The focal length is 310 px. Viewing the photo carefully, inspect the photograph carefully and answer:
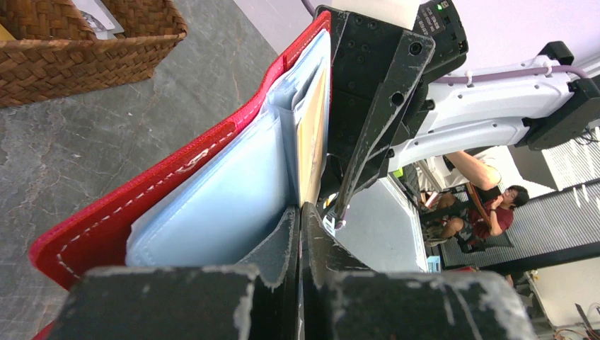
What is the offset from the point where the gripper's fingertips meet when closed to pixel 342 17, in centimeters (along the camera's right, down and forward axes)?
(2.6, -11.7, 4.7)

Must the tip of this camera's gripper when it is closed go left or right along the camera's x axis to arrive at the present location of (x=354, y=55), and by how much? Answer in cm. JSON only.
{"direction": "right", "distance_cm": 3.6}

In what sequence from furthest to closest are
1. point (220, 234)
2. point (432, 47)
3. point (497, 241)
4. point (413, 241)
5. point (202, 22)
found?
point (497, 241) → point (413, 241) → point (202, 22) → point (432, 47) → point (220, 234)

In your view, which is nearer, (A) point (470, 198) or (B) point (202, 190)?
(B) point (202, 190)

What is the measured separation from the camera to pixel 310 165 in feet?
0.476

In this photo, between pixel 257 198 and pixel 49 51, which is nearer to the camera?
pixel 257 198

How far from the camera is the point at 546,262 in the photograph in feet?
11.568

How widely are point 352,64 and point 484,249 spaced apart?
13.322 feet

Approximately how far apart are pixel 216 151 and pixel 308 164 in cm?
5.0

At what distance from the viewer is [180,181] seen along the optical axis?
0.091 m

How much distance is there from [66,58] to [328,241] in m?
0.234

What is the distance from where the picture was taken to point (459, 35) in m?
0.255

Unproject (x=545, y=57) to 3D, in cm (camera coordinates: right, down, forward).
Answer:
(29.1, -13.7, 36.7)

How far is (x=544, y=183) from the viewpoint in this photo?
939 mm

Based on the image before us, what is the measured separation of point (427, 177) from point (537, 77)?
1.096 meters

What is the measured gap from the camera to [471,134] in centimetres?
41.5

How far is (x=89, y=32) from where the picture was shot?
0.718ft

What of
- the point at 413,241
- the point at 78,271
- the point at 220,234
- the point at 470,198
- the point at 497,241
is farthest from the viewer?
the point at 497,241

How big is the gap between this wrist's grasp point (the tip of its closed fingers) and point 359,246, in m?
0.476

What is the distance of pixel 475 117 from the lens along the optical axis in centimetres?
38.5

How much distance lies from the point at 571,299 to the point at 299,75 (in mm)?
4612

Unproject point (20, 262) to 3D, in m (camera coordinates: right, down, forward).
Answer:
(-0.187, 0.060, 0.199)

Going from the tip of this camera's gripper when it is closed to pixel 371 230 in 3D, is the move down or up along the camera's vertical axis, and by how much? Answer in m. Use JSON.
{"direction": "down", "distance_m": 0.111}

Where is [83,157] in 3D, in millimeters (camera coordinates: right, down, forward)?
(-186, -11, 255)

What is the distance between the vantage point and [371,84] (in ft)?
0.705

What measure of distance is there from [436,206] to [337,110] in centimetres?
365.1

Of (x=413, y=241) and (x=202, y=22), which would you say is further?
(x=413, y=241)
